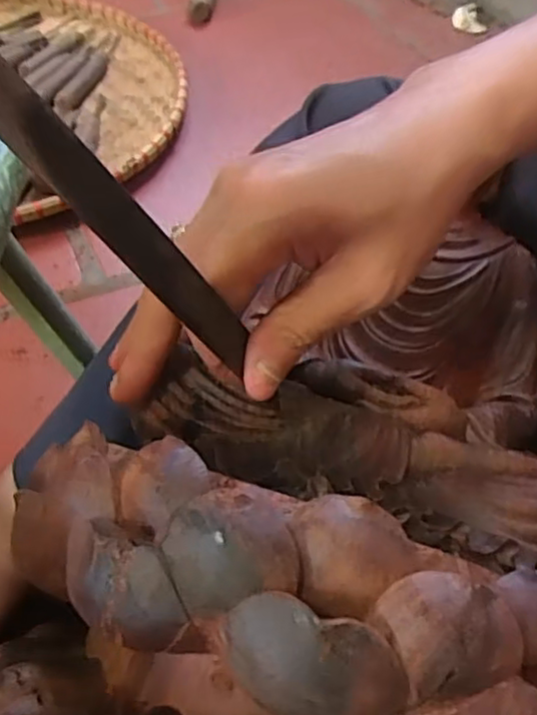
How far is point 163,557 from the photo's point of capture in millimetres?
171

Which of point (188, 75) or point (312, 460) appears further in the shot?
point (188, 75)

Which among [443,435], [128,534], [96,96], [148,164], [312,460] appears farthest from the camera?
[96,96]

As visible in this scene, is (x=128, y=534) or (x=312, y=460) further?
(x=312, y=460)

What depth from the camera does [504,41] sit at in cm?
24.2

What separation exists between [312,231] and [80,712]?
160 mm

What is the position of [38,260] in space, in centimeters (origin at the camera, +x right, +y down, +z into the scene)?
(-20.8, -8.7, 59.2)

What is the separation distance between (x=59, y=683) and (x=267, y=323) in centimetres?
13.3

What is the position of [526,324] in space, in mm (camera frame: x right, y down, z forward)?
(126, -16, 336)

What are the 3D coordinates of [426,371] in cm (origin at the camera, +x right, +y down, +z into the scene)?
(7.2, 0.6, 31.1)

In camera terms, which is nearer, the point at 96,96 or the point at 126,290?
the point at 126,290

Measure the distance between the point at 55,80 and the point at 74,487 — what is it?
0.657 metres

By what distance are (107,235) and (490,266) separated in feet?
0.701

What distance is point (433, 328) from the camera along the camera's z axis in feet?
1.043

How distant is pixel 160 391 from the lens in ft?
0.832

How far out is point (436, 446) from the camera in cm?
26.9

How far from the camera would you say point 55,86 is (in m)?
0.716

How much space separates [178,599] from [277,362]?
0.086m

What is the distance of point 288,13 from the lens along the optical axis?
0.913 m

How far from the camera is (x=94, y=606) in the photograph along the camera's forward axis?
0.567 ft

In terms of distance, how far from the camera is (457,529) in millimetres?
230

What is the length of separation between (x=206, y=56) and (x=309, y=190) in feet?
2.322

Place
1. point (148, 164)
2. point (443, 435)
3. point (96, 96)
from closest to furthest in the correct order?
point (443, 435) < point (148, 164) < point (96, 96)
